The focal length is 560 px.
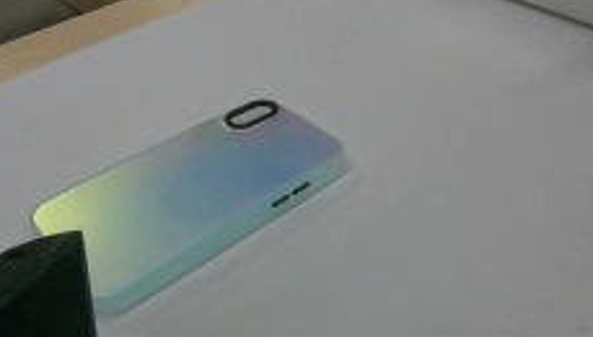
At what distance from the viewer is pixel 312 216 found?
0.871ft

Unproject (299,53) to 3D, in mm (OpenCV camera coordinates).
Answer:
(2, -78, 388)

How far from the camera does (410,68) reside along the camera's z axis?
36.8 centimetres

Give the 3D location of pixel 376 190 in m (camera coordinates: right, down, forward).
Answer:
(0.040, 0.011, 0.279)

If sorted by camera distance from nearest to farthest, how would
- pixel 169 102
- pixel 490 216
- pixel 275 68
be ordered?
pixel 490 216, pixel 169 102, pixel 275 68

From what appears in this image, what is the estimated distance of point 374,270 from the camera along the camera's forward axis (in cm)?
23.8

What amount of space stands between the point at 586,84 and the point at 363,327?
234mm

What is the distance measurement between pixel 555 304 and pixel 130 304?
6.81 inches

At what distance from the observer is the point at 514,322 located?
0.707 ft

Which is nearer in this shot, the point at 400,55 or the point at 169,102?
the point at 169,102

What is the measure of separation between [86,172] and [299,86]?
0.448 ft

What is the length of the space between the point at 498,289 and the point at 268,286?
0.096 m

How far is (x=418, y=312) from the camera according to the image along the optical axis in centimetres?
22.1

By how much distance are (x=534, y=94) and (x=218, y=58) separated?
0.671 feet

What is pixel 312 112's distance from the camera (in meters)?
0.333

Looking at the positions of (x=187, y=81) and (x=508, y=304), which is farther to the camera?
(x=187, y=81)

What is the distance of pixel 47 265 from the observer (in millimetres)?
81

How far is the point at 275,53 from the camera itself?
0.389m

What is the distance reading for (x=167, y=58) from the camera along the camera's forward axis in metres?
0.387

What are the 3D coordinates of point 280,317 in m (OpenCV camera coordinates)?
(-0.006, 0.060, 0.221)

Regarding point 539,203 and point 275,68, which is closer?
point 539,203

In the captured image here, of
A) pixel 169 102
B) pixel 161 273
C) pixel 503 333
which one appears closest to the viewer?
pixel 503 333

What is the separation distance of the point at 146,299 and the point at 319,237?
80 millimetres
